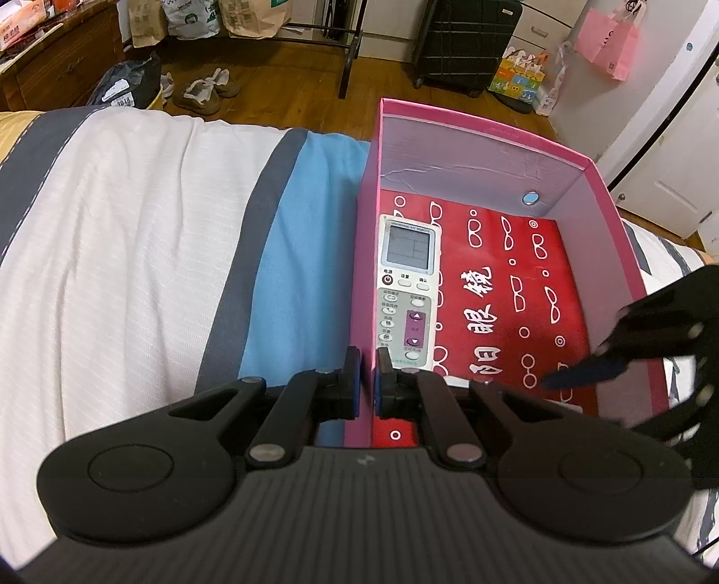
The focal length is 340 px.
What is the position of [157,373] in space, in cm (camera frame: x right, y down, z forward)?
(-15.0, 6.8, 20.5)

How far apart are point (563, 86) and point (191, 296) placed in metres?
1.83

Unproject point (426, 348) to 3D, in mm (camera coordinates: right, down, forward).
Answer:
(44, 47, 223)

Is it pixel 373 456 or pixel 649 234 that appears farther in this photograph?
pixel 649 234

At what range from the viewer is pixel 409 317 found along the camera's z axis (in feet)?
0.76

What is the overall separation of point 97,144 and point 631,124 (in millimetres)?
1568

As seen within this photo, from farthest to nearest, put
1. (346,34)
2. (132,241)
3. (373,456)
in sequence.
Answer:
(346,34) → (132,241) → (373,456)

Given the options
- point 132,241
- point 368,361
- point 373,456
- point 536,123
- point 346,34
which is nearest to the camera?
point 373,456

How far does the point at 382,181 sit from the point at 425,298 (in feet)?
0.36

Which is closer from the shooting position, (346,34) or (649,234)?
(649,234)

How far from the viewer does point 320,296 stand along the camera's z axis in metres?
0.26

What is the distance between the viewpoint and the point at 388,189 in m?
0.28

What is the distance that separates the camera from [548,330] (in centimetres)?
24.8

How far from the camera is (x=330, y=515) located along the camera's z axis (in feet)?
0.15

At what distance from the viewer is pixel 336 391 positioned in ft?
0.31

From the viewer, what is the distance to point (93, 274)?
0.23 meters

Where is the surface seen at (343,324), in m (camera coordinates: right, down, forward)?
(-0.014, 0.034, 0.255)

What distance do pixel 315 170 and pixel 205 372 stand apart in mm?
217

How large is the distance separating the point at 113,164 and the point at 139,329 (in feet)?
0.68

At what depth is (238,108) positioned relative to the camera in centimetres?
100.1

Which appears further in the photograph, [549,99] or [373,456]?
[549,99]

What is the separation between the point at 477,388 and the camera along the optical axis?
8.5 cm

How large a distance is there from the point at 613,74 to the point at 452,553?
1519 millimetres
